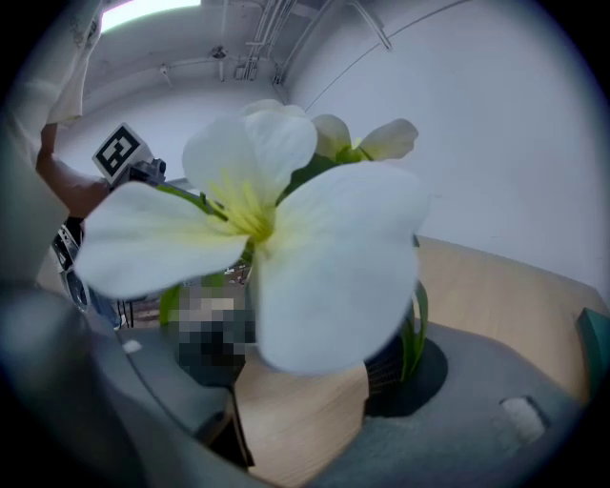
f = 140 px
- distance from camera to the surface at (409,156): 64.7 cm
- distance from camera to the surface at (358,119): 86.3 cm
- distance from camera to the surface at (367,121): 80.7 cm
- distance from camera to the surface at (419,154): 58.8 cm
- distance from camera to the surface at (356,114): 86.0 cm
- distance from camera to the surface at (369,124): 80.3 cm
